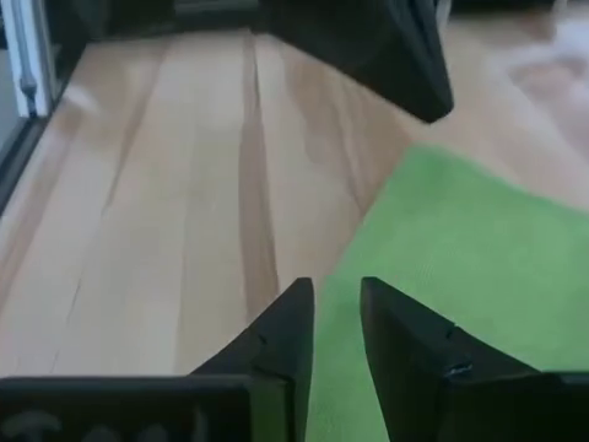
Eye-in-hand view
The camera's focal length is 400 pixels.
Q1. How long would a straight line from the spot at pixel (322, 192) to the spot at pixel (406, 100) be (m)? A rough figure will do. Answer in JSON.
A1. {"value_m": 0.07}

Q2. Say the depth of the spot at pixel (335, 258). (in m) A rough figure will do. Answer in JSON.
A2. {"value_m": 0.18}

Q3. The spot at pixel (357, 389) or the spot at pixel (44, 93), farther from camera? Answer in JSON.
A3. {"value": "spot at pixel (44, 93)"}

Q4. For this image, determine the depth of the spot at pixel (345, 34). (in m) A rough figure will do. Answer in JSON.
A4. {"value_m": 0.15}

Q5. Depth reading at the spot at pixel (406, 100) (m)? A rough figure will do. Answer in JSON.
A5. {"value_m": 0.15}

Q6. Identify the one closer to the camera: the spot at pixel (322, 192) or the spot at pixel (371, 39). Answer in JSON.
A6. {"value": "spot at pixel (371, 39)"}

